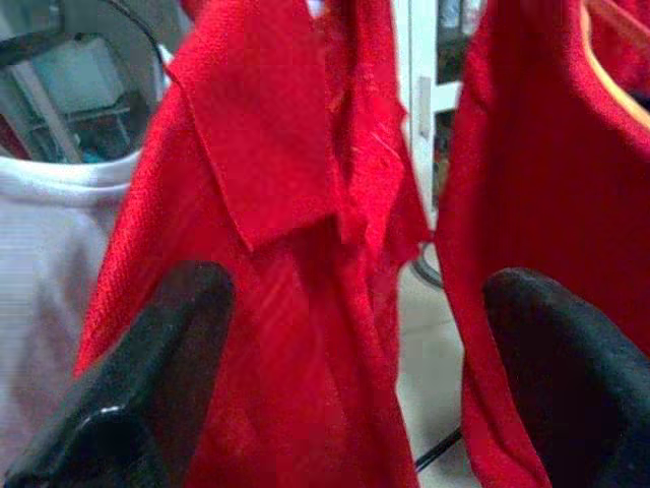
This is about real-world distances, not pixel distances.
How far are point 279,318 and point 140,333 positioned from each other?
9.0 centimetres

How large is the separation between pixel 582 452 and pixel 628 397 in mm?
12

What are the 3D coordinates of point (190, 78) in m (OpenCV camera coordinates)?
(-0.031, -0.038, 0.094)

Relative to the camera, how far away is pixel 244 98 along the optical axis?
0.109 m

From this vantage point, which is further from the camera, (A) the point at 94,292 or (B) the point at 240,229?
(B) the point at 240,229

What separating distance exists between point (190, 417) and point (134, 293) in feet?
0.100

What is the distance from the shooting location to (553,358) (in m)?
0.074

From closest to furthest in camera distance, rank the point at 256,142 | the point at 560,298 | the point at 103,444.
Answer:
the point at 103,444 < the point at 560,298 < the point at 256,142

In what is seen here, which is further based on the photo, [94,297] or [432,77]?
[432,77]

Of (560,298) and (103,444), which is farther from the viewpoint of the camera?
(560,298)

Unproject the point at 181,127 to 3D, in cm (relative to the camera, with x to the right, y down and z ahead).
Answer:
(-3.3, -2.7, 9.5)

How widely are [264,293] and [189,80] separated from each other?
0.246 feet

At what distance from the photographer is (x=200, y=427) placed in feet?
0.260

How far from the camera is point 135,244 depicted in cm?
8.6

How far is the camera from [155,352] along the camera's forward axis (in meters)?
0.063

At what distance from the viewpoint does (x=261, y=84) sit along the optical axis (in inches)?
4.44

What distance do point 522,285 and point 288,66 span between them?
85 mm

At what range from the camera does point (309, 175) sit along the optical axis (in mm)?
132

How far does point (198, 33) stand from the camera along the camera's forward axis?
0.318 feet

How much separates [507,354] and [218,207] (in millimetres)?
82

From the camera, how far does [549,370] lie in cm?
7.5

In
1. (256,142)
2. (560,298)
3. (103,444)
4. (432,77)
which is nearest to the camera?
(103,444)

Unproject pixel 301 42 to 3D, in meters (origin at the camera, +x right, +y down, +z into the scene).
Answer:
(-0.007, -0.060, 0.119)
